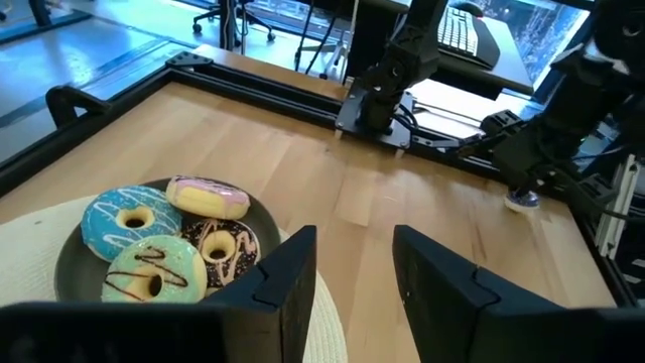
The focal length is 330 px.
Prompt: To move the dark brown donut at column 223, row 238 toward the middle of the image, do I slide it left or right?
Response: right

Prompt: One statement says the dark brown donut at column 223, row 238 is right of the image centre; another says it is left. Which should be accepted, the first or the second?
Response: the second

